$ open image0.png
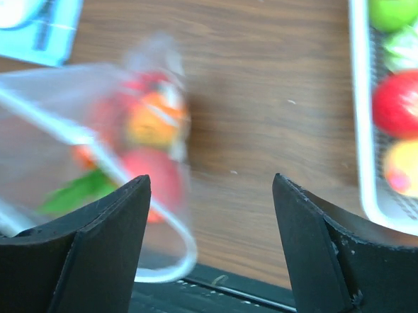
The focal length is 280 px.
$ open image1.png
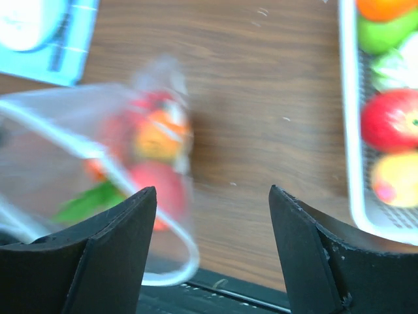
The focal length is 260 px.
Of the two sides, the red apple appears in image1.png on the right.
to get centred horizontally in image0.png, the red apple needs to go left.
